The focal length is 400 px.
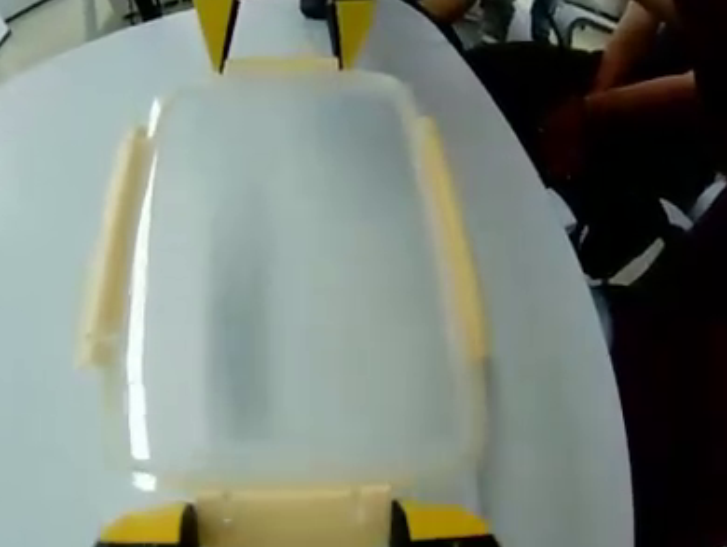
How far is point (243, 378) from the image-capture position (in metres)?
0.178

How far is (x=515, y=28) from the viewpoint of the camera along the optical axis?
0.860 meters

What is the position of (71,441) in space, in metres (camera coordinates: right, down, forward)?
(-0.174, 0.099, 0.174)

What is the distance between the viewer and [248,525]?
0.091 meters

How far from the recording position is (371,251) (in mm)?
218

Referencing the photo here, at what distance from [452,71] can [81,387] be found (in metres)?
0.414

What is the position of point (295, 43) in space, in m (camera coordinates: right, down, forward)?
(-0.059, -0.244, 0.362)

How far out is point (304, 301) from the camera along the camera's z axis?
20.1 cm

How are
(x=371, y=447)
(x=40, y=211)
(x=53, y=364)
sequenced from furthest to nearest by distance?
1. (x=40, y=211)
2. (x=53, y=364)
3. (x=371, y=447)

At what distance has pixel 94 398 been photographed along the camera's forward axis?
188 millimetres

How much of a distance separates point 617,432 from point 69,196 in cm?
45.0

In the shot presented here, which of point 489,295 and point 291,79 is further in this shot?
point 489,295

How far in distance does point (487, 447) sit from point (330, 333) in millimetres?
109

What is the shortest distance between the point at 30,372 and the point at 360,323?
0.738 ft

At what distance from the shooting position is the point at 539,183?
29.1 cm

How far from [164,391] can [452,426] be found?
0.477ft

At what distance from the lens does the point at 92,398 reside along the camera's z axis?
0.188 meters

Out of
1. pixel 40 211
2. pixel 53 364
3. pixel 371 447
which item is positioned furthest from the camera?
pixel 40 211

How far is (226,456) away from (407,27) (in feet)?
1.494

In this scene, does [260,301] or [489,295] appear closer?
[260,301]

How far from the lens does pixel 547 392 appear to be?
214mm

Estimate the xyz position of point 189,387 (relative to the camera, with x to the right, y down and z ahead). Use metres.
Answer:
(-0.084, 0.055, 0.173)
